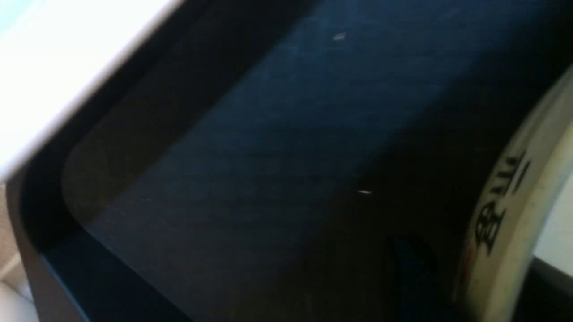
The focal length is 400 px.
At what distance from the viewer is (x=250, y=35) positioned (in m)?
0.140

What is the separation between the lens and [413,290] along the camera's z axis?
0.303 feet

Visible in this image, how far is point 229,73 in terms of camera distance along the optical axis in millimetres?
142

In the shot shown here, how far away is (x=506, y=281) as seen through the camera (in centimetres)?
8.1

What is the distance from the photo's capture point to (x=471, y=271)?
9.2 cm

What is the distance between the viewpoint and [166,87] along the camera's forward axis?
0.144 meters

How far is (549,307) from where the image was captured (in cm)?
8.3

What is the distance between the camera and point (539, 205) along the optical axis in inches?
3.14

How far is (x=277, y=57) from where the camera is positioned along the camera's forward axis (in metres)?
0.141
